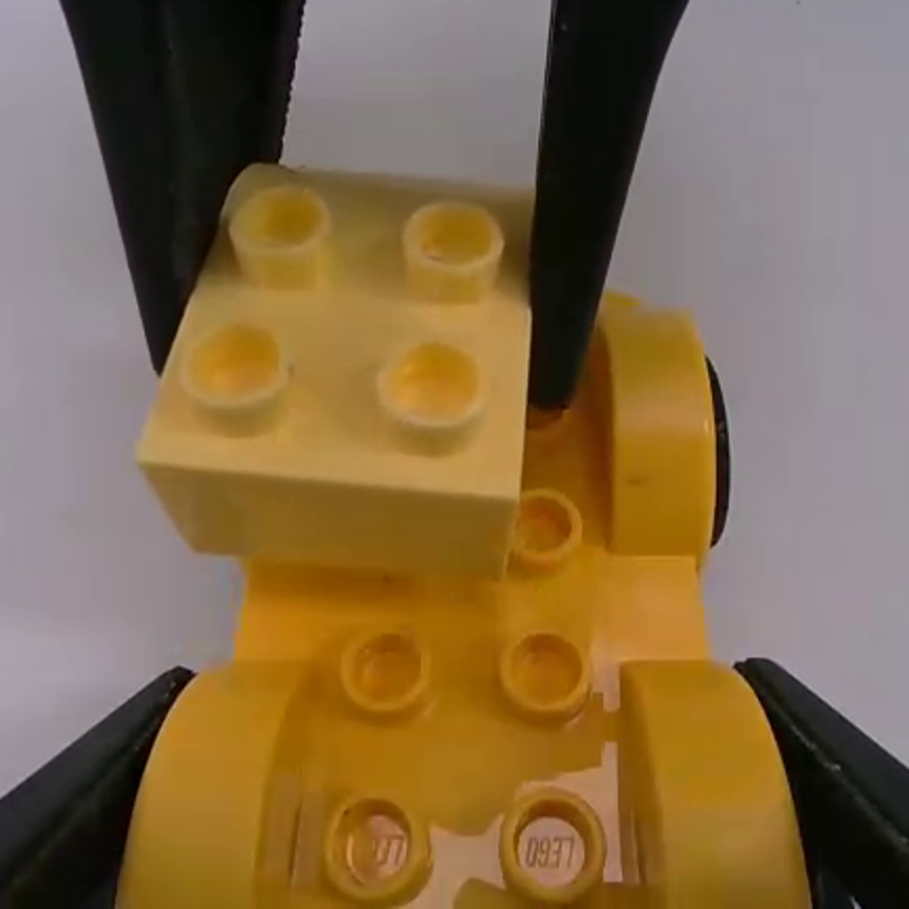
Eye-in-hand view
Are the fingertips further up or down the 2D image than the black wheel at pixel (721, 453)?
Down.
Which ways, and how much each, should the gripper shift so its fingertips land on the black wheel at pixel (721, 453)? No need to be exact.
Right: 3 cm / up: 3 cm / forward: 1 cm.
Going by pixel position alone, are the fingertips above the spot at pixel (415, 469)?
No.
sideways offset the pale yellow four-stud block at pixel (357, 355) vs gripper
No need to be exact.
Left: 1 cm.
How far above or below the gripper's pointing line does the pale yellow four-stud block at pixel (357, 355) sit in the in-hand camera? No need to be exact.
Up: 4 cm.
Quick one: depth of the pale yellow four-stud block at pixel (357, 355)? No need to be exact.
Approximately 7 cm.
